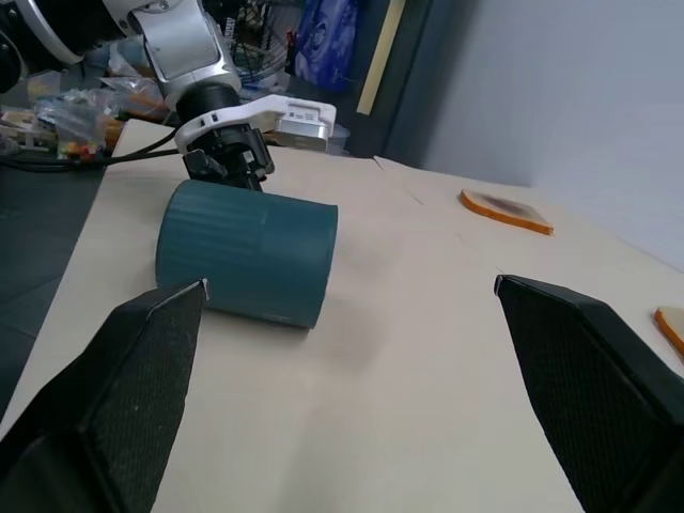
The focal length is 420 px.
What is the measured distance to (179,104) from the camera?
12.69 inches

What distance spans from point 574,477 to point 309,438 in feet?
0.502

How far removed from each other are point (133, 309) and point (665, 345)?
445 millimetres

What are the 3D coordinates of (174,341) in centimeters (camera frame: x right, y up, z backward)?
(-3.1, -1.6, -8.1)

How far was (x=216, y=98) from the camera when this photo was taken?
0.313 meters

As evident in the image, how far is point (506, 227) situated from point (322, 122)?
1.300ft

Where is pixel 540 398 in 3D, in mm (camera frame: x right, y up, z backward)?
(40, -28, -82)

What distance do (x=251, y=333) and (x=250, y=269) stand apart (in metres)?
0.048

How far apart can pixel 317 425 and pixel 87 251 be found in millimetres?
192

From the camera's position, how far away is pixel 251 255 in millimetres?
236

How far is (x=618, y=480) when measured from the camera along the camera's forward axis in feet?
0.202

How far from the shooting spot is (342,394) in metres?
0.237

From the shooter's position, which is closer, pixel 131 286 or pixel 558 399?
pixel 558 399

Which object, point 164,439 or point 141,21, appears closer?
point 164,439

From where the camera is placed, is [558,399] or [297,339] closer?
[558,399]

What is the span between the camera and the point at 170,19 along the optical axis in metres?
0.303

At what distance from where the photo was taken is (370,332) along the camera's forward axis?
0.955 ft

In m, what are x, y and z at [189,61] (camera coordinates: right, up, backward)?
(-0.108, 0.143, -0.309)

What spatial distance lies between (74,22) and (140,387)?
1.142 ft

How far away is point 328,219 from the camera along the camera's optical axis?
0.254 metres

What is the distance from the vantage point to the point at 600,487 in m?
0.065
